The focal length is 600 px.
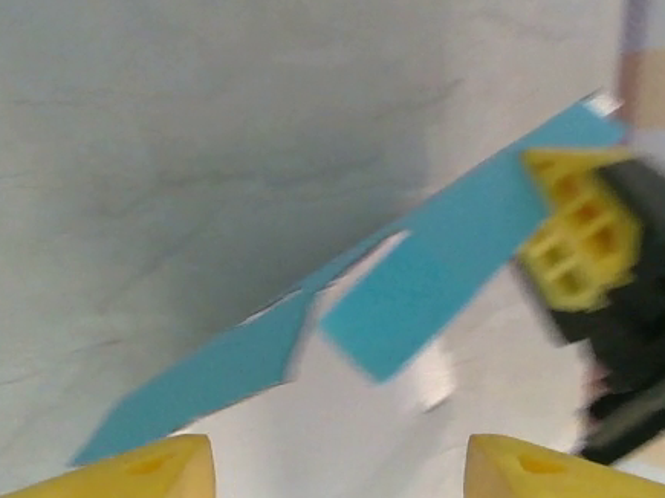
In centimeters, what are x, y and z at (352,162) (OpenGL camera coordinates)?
(1.2, 5.4, -37.5)

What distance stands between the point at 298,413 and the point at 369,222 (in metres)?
0.13

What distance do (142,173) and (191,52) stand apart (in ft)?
0.22

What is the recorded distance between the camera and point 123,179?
28.4cm

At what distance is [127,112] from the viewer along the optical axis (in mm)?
283

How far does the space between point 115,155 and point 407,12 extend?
0.22 meters

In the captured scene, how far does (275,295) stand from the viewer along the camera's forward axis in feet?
1.14

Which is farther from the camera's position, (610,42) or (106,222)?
(610,42)

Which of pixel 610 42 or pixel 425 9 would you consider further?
pixel 610 42

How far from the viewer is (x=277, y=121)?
0.34 meters

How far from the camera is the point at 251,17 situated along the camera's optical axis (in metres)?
0.32

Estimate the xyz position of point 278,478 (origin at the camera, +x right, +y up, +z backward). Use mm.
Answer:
(-32, -137, -360)

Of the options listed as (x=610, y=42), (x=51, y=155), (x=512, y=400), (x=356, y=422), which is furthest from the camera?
(x=610, y=42)

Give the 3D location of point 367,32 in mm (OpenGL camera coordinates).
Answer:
(22, 136, -375)

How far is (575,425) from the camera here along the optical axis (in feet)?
1.95

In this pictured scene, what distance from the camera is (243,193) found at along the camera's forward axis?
32.7 cm

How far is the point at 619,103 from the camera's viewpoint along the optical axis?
0.67m

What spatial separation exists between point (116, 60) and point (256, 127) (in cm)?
8.1

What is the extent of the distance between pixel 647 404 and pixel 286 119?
0.765 ft

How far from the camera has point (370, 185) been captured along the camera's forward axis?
0.39 meters

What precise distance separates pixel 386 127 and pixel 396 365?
273 millimetres

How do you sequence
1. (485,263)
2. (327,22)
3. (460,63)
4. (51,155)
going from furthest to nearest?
(460,63)
(327,22)
(51,155)
(485,263)
